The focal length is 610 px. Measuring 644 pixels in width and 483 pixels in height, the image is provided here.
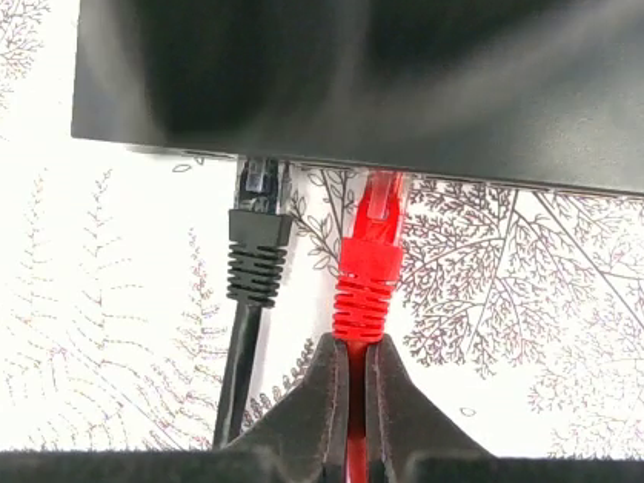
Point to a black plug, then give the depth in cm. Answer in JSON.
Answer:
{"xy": [260, 242], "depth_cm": 14.2}

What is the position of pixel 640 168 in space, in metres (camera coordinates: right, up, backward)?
(0.062, 0.014, -0.113)

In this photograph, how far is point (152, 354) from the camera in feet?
0.547

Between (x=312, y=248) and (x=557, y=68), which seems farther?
(x=312, y=248)

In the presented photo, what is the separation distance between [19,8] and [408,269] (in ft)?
0.420

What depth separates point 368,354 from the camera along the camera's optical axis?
12.6cm

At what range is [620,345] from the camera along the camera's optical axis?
13.7cm

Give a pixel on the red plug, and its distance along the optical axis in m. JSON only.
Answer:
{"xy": [369, 266], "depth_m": 0.130}

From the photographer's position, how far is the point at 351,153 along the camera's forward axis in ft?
0.413

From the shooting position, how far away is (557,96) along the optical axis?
0.377 ft

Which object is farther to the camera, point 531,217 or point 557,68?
point 531,217

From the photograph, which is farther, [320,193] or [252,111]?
[320,193]

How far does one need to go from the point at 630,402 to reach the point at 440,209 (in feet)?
0.213

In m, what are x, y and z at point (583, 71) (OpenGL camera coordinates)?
(0.050, 0.033, -0.113)

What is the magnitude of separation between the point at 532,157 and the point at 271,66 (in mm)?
57

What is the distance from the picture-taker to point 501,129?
0.118 m

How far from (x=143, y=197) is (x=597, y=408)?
128mm

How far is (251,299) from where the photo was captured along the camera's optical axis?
14.5 cm

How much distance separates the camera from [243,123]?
0.429 ft
